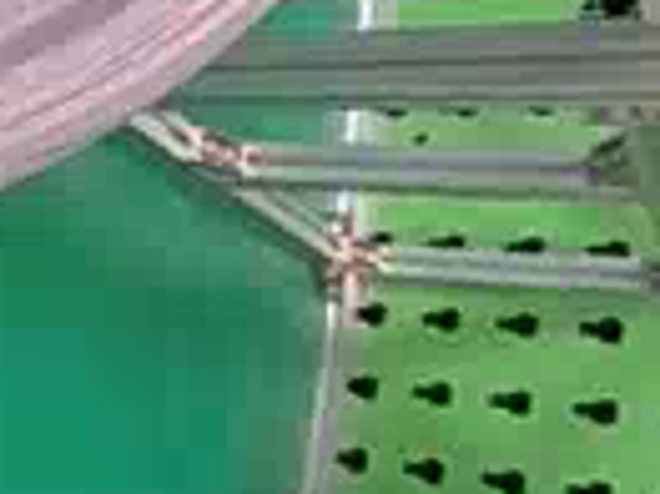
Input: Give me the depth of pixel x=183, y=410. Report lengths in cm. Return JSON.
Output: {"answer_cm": 58.1}
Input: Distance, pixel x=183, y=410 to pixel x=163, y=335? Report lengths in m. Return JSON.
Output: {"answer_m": 0.049}
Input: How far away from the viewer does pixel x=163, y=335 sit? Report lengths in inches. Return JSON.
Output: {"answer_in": 21.9}
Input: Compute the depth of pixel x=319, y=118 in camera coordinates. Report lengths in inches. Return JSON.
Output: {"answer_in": 29.3}
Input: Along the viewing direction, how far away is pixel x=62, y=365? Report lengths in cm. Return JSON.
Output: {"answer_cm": 47.3}
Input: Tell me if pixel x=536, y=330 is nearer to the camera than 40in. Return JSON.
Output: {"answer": true}
